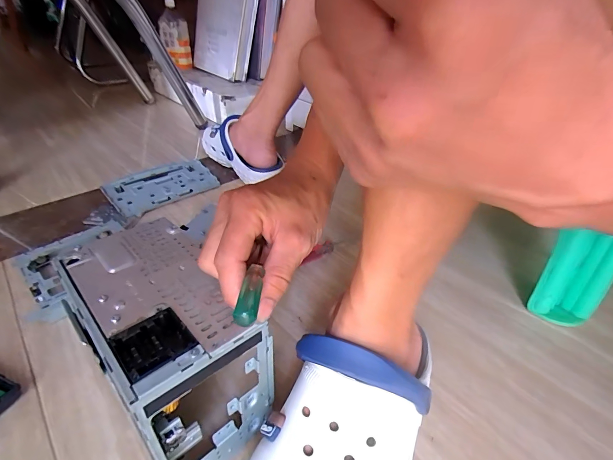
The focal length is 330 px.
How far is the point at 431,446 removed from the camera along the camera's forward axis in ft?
1.016

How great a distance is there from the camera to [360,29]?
9.9cm

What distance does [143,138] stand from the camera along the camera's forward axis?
3.581 ft

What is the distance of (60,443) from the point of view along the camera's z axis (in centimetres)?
31.2

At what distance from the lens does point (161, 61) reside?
83.3 cm

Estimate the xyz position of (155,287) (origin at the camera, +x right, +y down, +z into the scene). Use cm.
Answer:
(-11.9, 4.5, 26.7)

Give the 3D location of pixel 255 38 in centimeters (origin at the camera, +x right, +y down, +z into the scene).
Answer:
(-15.9, -60.1, 106.9)

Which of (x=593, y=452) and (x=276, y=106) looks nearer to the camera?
(x=593, y=452)

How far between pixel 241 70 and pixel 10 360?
3.210ft

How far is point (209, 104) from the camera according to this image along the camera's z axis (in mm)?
1019

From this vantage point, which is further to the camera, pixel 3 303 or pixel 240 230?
pixel 3 303

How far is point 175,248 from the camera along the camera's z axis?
12.10 inches

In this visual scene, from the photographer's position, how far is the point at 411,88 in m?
0.088

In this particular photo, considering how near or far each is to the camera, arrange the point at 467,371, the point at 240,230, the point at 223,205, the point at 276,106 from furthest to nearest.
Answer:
1. the point at 276,106
2. the point at 467,371
3. the point at 223,205
4. the point at 240,230

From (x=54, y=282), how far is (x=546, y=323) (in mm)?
652

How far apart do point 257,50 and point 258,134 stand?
22.26 inches

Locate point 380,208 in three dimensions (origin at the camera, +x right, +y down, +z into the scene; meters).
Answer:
(0.044, -0.013, 0.197)

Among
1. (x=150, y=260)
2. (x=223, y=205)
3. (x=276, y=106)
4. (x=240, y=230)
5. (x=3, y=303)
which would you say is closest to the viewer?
(x=240, y=230)

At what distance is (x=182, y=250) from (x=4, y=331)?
285 mm

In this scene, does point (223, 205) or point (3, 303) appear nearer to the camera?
point (223, 205)

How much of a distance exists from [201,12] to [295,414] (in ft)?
4.313

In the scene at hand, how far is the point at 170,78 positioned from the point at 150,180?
0.334m

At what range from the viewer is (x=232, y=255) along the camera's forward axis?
22.4 centimetres
